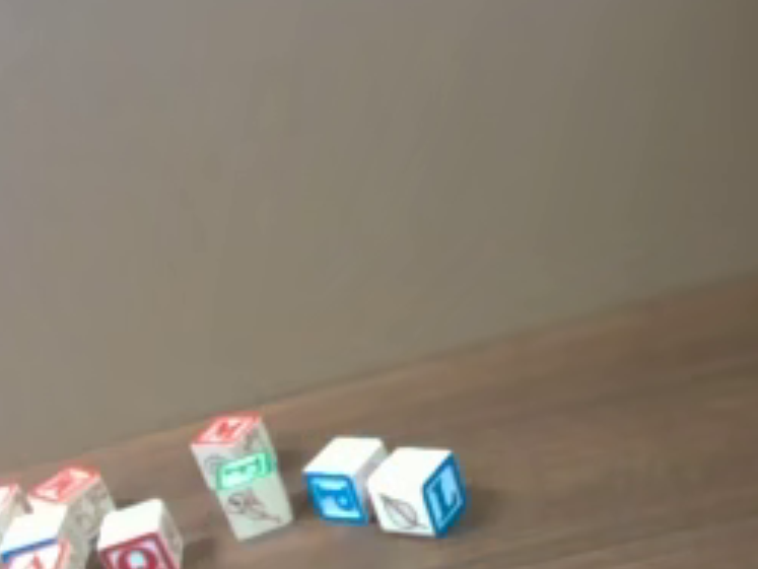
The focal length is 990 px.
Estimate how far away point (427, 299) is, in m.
0.619
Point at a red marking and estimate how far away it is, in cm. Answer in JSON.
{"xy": [59, 488], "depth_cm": 52.5}
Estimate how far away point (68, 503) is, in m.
0.509
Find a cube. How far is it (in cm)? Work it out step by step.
Pixel: (418, 488)
Edges: (369, 491), (467, 491)
Span in pixels = 467 - 369 = 98 px
Actual span: about 4.5 cm
Distance = focal length * actual span / span in pixels = 990 * 4.5 / 98 = 45.5 cm
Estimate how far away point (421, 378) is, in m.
0.613
